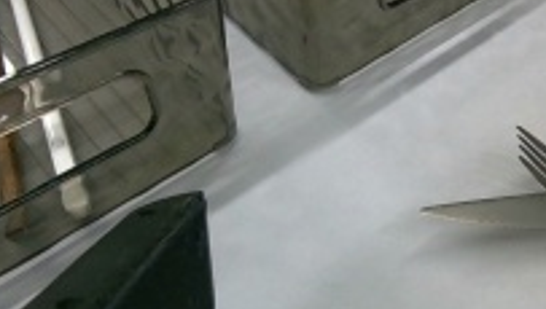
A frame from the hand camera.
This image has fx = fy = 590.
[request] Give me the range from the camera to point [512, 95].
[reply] 0.26 m
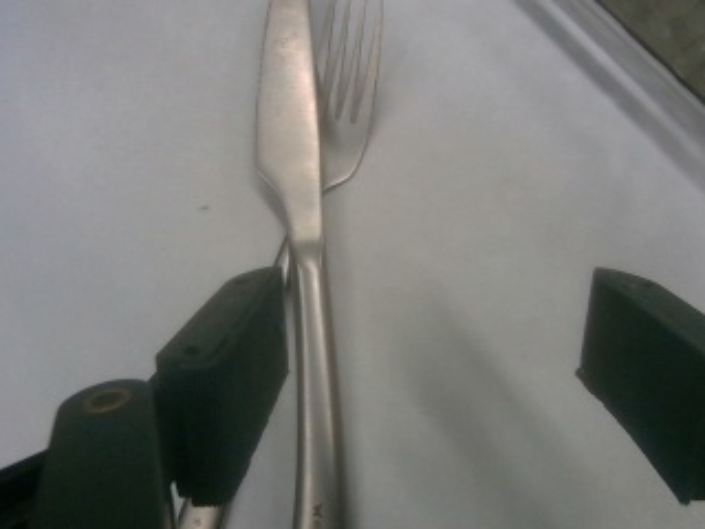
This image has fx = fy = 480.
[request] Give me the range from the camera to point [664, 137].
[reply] 0.16 m
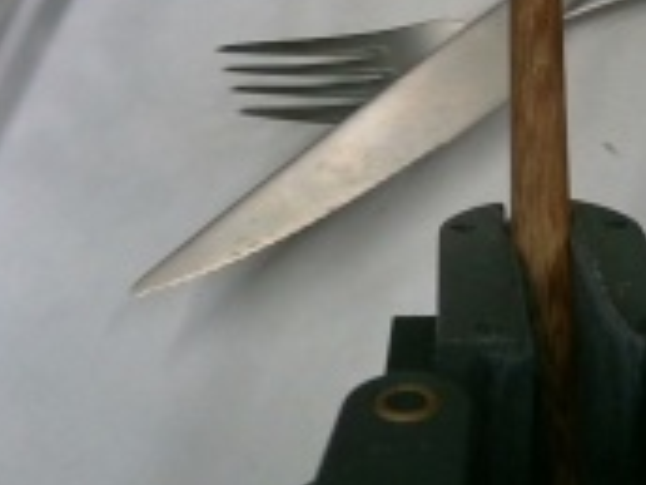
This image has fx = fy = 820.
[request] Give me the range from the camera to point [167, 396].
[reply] 0.19 m
